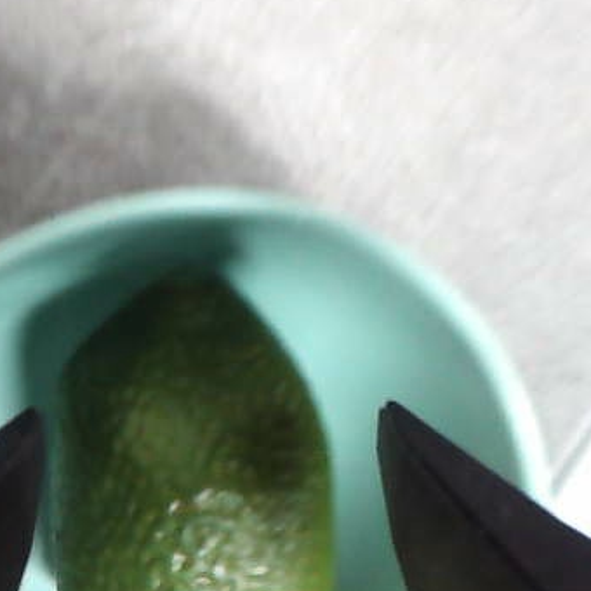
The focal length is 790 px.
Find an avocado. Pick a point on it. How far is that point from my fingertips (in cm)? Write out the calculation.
Where the fingertips would meet: pixel (220, 428), depth ~ 12.3 cm
Avocado: pixel (190, 489), depth ~ 12.0 cm
Ahead = object depth - fingertip depth = 12.0 - 12.3 = -0.3 cm
Right of the fingertips ~ -0.5 cm
Down from the fingertips ~ 0.8 cm
Straight-line distance = sqrt(ahead**2 + right**2 + down**2) = sqrt((-0.3)**2 + (-0.5)**2 + 0.8**2) = 1.0 cm
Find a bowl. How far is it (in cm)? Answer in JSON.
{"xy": [411, 345], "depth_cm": 16.5}
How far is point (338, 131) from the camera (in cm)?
18.4
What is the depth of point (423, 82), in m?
0.188
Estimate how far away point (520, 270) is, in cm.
19.7
